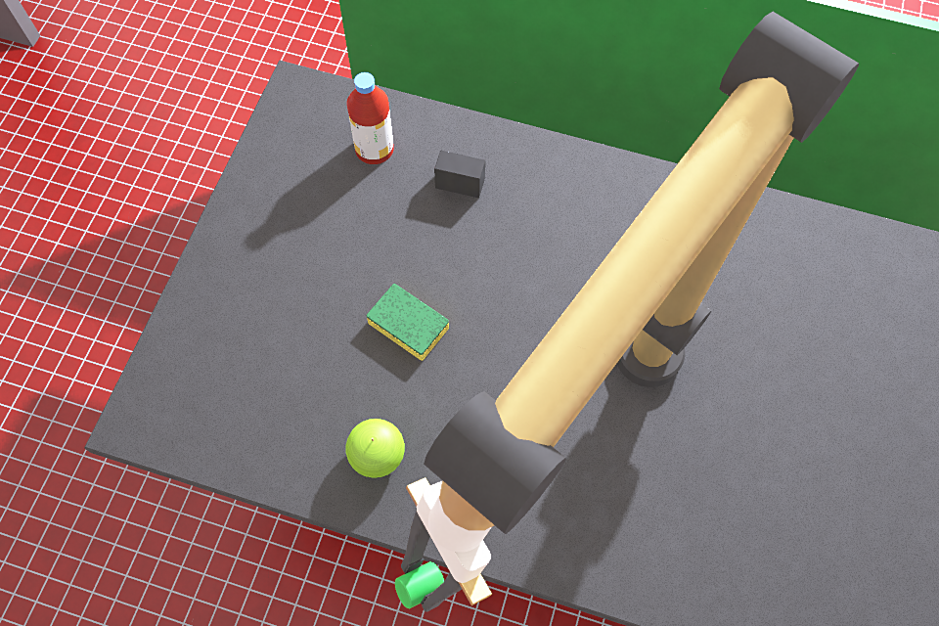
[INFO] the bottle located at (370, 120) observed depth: 1.4 m.
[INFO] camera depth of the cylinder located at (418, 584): 0.9 m.
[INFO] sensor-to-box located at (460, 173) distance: 1.5 m.
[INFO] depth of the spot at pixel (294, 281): 1.4 m.
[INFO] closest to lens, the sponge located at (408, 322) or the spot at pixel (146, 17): The sponge located at (408, 322).
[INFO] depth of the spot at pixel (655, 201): 0.7 m.
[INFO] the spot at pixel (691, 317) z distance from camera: 1.2 m.
